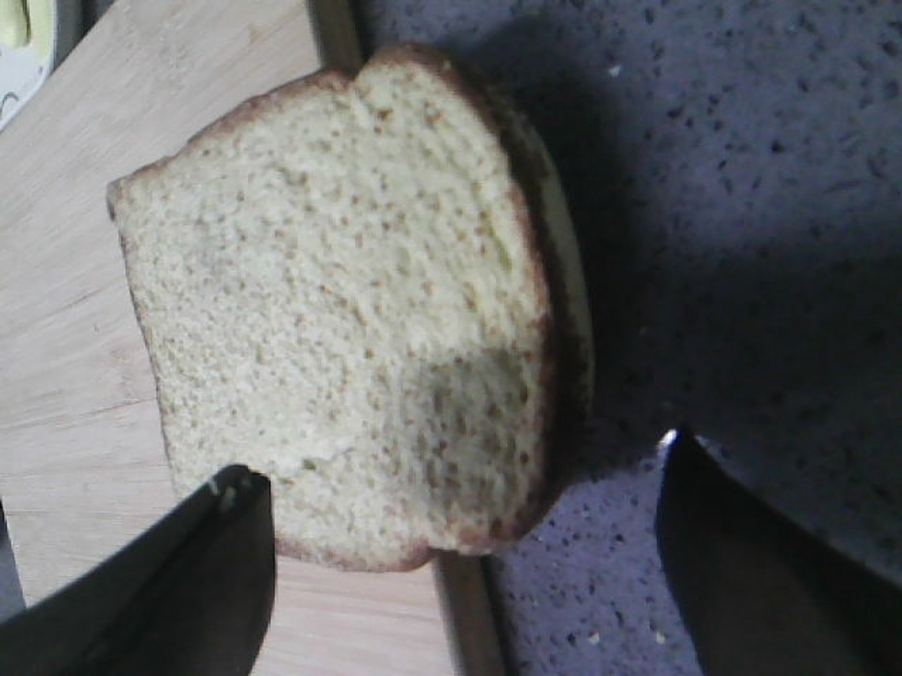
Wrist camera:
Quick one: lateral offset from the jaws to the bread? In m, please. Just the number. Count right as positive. -0.024
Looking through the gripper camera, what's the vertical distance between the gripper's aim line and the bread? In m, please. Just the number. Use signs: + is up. 0.030
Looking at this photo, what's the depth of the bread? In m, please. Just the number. 0.151
